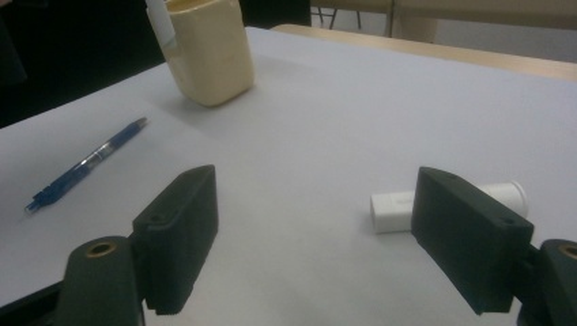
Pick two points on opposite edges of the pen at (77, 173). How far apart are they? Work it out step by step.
Real size ≈ 14.3 cm
Edge pixels: (27, 212), (145, 121)
Size in the image = √((145 - 27)² + (212 - 121)²) = 149 px
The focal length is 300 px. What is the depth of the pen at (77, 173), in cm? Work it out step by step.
Depth = focal length × real size / size in the image = 300 × 14.3 / 149 = 28.8 cm
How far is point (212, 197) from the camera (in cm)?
9.6
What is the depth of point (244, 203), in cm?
23.6
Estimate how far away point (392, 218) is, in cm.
18.7
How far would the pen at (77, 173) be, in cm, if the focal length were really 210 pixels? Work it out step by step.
Depth = focal length × real size / size in the image = 210 × 14.3 / 149 = 20.2 cm
